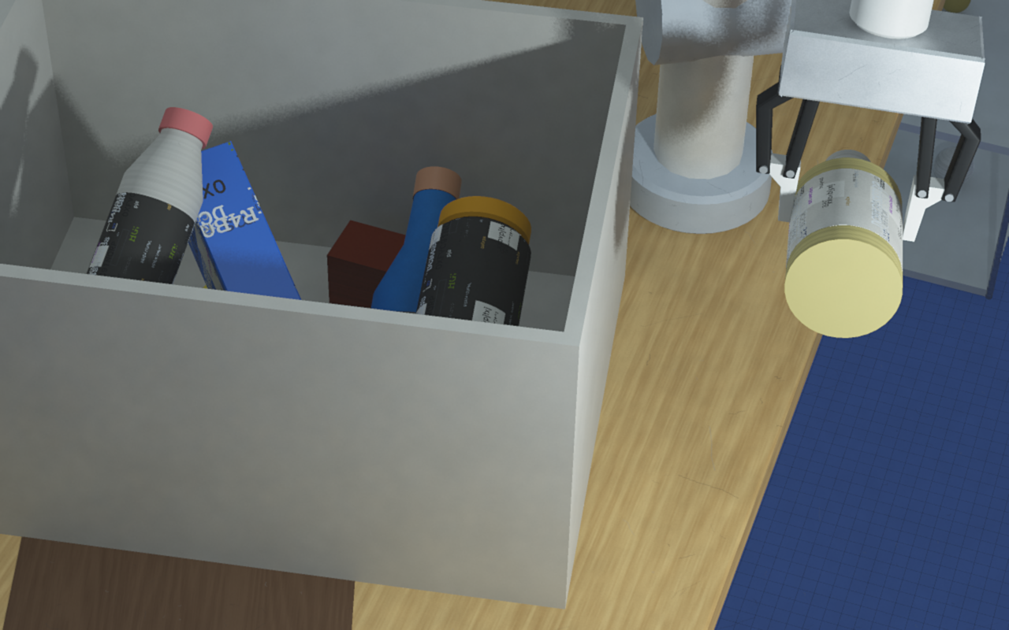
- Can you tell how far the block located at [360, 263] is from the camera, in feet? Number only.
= 5.0
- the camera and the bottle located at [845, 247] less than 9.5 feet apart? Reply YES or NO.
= YES
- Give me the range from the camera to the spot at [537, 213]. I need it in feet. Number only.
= 5.1
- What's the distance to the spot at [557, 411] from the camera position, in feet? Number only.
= 4.2
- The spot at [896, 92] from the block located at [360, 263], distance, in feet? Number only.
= 1.4
